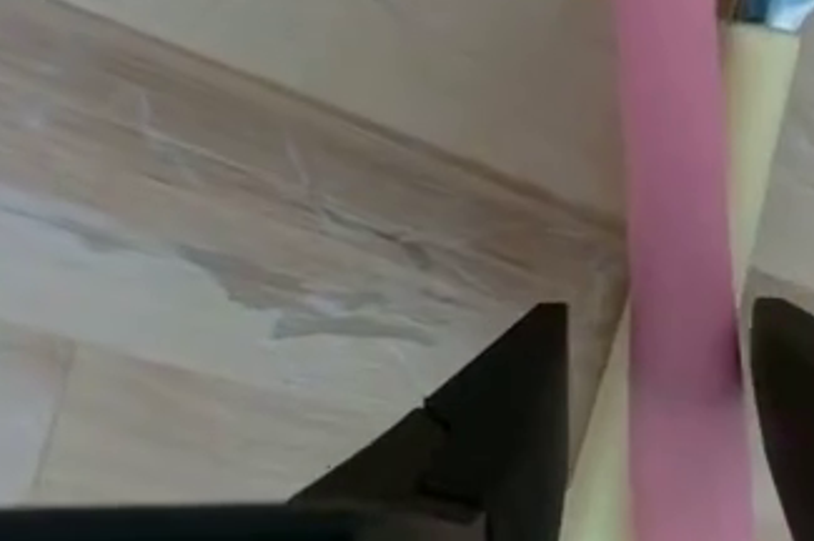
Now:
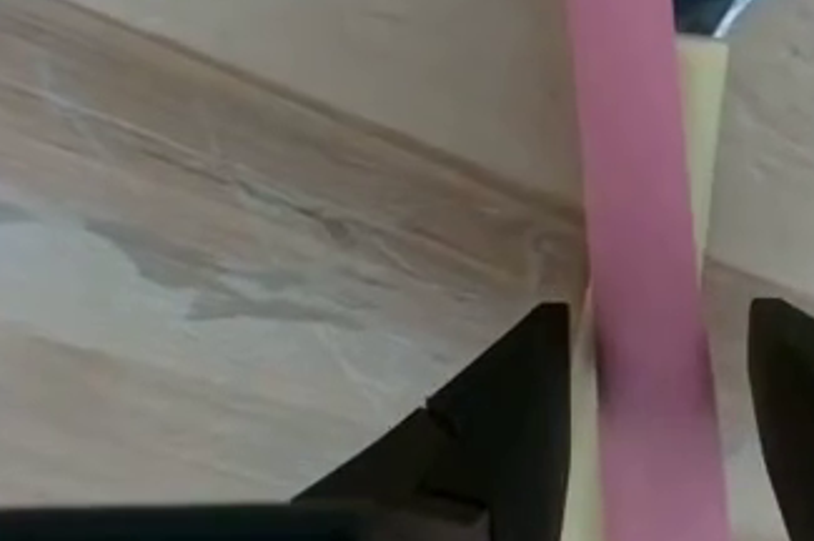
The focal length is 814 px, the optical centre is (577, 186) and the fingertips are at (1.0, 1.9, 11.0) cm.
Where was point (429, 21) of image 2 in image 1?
[503, 57]
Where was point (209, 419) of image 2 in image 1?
[287, 430]
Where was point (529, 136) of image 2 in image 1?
[596, 163]
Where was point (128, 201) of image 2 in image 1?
[220, 229]
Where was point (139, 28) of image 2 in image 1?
[234, 67]
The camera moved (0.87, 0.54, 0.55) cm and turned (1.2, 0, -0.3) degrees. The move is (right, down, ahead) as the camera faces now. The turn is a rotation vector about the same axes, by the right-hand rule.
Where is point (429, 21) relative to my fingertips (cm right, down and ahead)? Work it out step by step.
Match in image 1: (503, 57)
Lens distortion: small
With the camera's turn undone = (503, 57) rotated by (-1.2, 0, 0.3) degrees = (504, 74)
Parallax in x = 504 − 429 = 75 px
Pixels from centre = 504 − 577 = -73 px
Depth = (focal length × move right − pixels from centre × move ahead) / parallax = (814 × 0.87 − (-73) × 0.55) / 75 = (708.18 − (-40.15)) / 75 = 748.33 / 75 = 10.0 cm
Right of the camera = (x − centre x) × depth / focal length = (429 − 577) × 10.0 / 814 = -1.8 cm
Down from the camera = (y − centre y) × depth / focal length = (21 − 186) × 10.0 / 814 = -2.0 cm
From the fingertips = (right, down, depth) − fingertips = (-1.8, -2.0, 10.0) − (1.0, 1.9, 11.0) = (-2.8, -3.9, -1.0) cm
Would the fingertips close on that exact spot? no
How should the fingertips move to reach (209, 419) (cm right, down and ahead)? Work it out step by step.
Match in image 1: (287, 430)
Lens distortion: small
With the camera's turn undone = (287, 430) rotated by (-1.2, 0, 0.3) degrees = (284, 447)
Parallax in x = 284 − 209 = 75 px
Pixels from centre = 284 − 577 = -293 px
Depth = (focal length × move right − pixels from centre × move ahead) / parallax = (814 × 0.87 − (-293) × 0.55) / 75 = (708.18 − (-161.15)) / 75 = 869.33 / 75 = 11.6 cm
Right of the camera = (x − centre x) × depth / focal length = (209 − 577) × 11.6 / 814 = -5.2 cm
Down from the camera = (y − centre y) × depth / focal length = (419 − 186) × 11.6 / 814 = 3.3 cm
From the fingertips = (right, down, depth) − fingertips = (-5.2, 3.3, 11.6) − (1.0, 1.9, 11.0) = (-6.2, 1.4, 0.6) cm
Would the fingertips close on that exact spot? no
